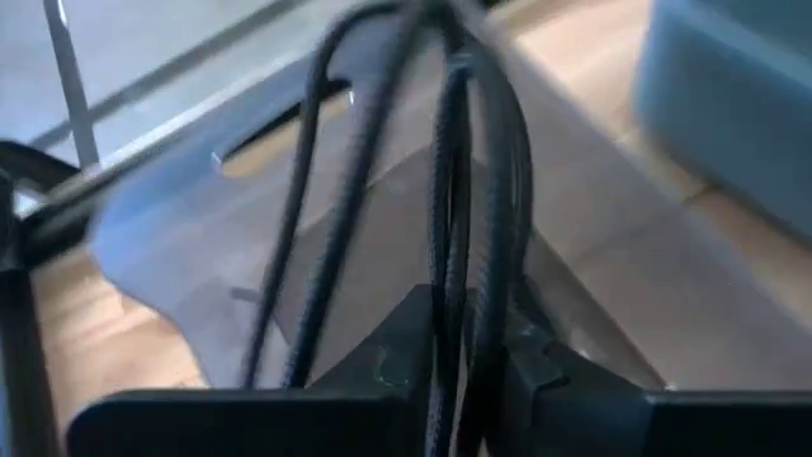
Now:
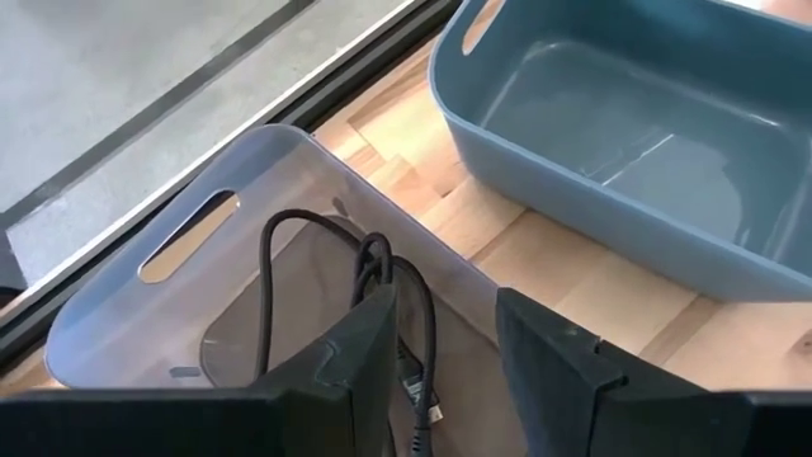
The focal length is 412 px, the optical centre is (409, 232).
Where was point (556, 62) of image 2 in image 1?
out of view
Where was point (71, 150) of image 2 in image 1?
[159, 55]
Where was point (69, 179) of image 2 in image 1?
[153, 84]
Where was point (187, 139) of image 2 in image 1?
[268, 62]
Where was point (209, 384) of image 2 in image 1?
[273, 316]
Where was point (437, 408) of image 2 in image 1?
hidden
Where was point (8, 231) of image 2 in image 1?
[95, 124]
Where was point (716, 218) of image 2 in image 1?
out of view
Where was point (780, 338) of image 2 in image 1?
out of view
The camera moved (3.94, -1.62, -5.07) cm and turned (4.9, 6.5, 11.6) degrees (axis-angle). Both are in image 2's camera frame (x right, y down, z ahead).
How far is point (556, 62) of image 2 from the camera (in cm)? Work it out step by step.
Match in image 1: out of view, so can't triangulate
Depth by eye ≈ 27.1 cm
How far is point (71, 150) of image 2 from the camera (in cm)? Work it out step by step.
Match in image 1: (159, 55)
Lens distortion: small
Without the rotation = (159, 55) rotated by (-4.9, -6.5, -11.6) degrees = (69, 143)
Parallax in y = 143 - 150 = -7 px, too small to triangulate
Depth by eye ≈ 152.8 cm
